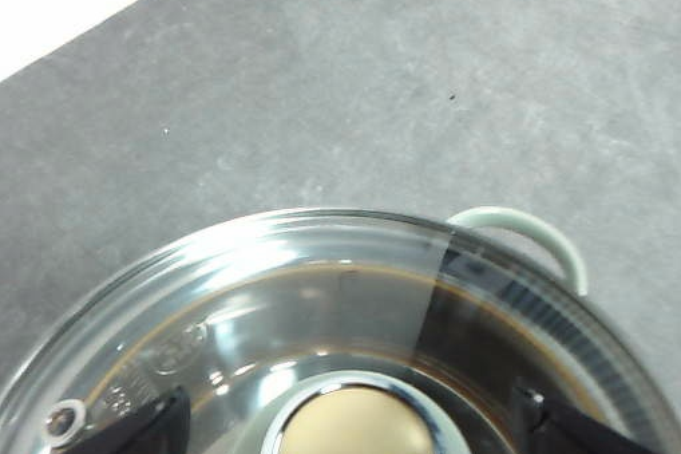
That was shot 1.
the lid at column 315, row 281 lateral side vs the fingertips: left
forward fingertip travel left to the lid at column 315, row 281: 13 cm
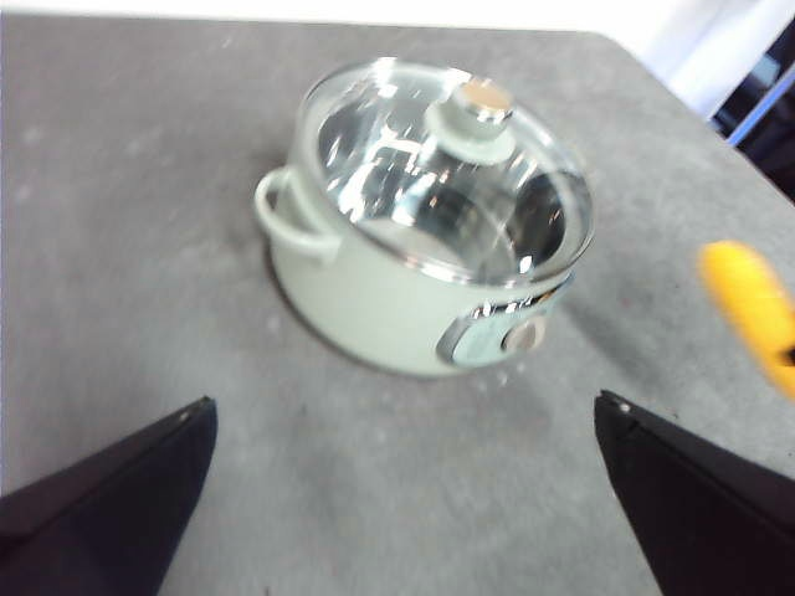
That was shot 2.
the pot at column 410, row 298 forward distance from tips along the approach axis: 23 cm
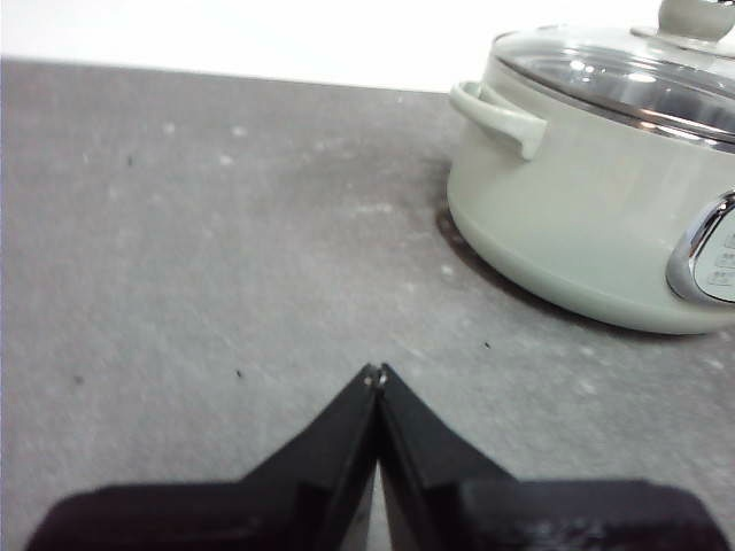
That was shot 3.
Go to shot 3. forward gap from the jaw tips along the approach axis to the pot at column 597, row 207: 17 cm
